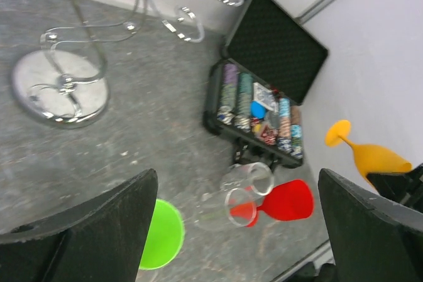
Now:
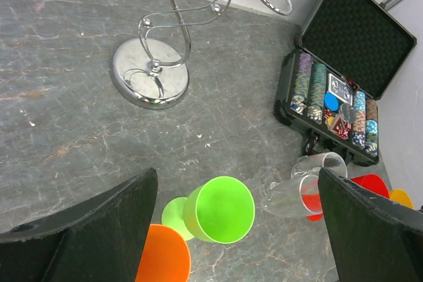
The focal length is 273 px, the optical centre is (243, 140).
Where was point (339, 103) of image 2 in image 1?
[265, 111]
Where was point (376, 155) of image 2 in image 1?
[301, 157]
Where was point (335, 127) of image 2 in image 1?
[263, 134]
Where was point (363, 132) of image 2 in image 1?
[289, 137]
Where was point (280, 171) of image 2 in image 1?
[212, 181]
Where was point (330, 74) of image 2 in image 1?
[255, 83]
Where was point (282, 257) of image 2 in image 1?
[218, 267]
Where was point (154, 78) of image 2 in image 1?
[66, 94]
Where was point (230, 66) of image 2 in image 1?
[154, 78]
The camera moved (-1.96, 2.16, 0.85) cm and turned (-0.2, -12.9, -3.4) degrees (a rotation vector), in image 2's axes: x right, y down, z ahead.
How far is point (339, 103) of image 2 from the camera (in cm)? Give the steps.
In image 1: (265, 111)
Lens distortion: small
With the camera's turn undone = (265, 111) rotated by (0.2, 12.9, 3.4) degrees = (331, 112)
Parallax in y = 112 − 103 = 9 px, too small to triangulate
Estimated depth ≈ 71.5 cm
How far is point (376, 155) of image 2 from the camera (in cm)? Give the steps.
In image 1: (301, 157)
Lens distortion: small
With the camera's turn undone = (301, 157) rotated by (0.2, 12.9, 3.4) degrees = (368, 163)
Parallax in x = 368 − 376 = -8 px, too small to triangulate
Estimated depth ≈ 72.4 cm
